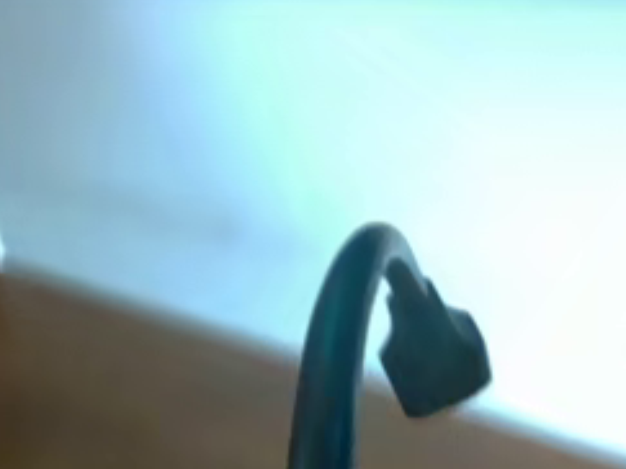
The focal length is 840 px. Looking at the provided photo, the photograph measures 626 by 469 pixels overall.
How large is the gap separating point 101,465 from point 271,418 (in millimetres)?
157

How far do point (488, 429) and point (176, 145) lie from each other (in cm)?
38.2

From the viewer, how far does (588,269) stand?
601 millimetres

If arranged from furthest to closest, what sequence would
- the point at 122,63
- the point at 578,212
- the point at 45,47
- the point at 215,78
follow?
the point at 45,47
the point at 122,63
the point at 215,78
the point at 578,212

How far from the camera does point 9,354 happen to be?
0.903 metres

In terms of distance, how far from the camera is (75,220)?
0.940 m

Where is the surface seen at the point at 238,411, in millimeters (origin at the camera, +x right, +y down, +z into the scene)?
(-70, 166, 775)

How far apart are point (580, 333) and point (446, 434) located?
0.508 ft

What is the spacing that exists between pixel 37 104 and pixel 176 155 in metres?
0.188

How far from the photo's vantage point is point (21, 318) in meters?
0.964

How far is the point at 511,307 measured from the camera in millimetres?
656

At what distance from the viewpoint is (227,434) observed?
747 millimetres

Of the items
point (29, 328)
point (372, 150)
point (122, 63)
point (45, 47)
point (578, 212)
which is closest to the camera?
point (578, 212)

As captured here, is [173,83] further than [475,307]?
Yes

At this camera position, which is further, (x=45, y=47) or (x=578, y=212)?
(x=45, y=47)

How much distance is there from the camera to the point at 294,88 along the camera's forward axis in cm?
67.8

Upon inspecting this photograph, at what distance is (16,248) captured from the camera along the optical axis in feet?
3.419

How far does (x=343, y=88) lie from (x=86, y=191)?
371 mm

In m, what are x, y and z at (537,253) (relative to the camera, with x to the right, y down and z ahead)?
(0.166, 0.015, 0.620)

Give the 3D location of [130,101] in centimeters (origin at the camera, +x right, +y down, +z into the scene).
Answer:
(-17.0, -12.2, 79.5)

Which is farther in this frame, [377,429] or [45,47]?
[45,47]

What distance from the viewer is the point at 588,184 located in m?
0.573

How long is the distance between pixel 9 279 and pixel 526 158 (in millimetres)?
710
